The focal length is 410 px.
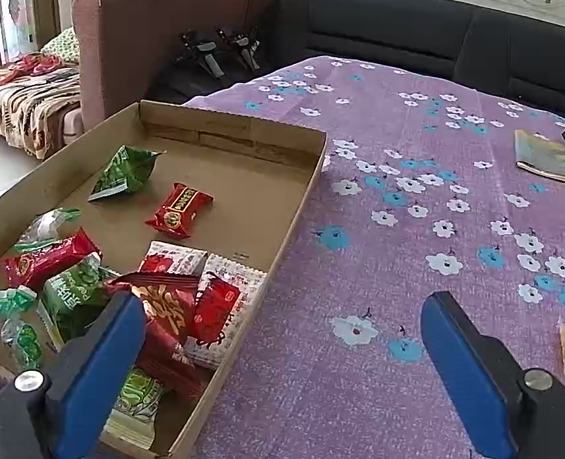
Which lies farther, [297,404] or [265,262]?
[265,262]

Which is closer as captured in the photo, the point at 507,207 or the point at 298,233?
the point at 298,233

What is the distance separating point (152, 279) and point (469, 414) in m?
0.169

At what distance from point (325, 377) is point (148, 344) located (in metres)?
0.094

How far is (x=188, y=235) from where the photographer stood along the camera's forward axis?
291mm

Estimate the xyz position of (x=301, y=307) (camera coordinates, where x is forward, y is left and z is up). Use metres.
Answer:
(0.248, -0.012, -0.049)

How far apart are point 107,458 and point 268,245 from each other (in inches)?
7.13

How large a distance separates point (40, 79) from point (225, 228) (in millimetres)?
2094

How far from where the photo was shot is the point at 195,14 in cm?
135.9

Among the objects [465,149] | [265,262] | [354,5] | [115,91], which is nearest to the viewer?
[265,262]

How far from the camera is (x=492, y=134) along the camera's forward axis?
1.558 ft

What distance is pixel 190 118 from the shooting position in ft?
1.282

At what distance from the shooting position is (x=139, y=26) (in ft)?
3.923

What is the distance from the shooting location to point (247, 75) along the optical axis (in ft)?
4.734

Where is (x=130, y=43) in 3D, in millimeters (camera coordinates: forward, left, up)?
(1208, 524, 626)

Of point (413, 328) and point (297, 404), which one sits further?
point (413, 328)

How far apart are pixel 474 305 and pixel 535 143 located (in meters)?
0.324

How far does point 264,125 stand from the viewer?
37.3 centimetres

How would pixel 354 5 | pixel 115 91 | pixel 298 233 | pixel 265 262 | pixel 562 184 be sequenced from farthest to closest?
1. pixel 354 5
2. pixel 115 91
3. pixel 562 184
4. pixel 298 233
5. pixel 265 262

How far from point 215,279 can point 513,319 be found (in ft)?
0.645

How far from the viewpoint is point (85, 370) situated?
76 mm

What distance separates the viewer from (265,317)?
242mm

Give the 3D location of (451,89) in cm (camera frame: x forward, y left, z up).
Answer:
(59.8, -28.1, 22.6)
